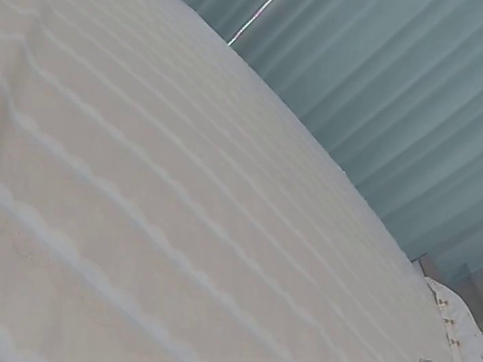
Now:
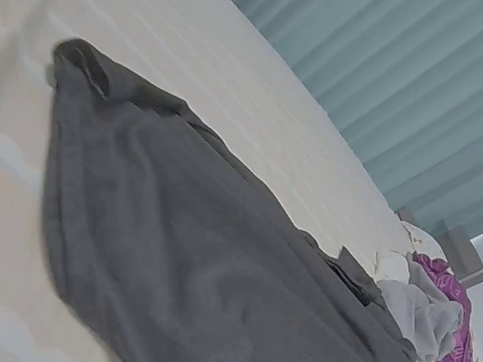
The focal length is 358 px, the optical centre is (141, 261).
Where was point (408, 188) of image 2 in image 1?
[431, 236]
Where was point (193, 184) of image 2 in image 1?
out of view
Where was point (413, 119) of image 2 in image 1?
[437, 165]
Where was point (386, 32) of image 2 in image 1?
[407, 72]
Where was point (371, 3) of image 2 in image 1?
[390, 41]
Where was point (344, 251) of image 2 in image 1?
out of view
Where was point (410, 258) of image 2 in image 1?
out of view
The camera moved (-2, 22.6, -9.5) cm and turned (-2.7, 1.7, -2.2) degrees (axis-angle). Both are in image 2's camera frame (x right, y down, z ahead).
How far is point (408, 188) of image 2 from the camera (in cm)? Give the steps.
In image 1: (431, 236)
Lens distortion: too large to triangulate
Depth by eye ~ 147.1 cm
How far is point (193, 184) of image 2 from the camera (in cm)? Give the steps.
In image 1: out of view, so can't triangulate
Depth by eye ~ 25.9 cm
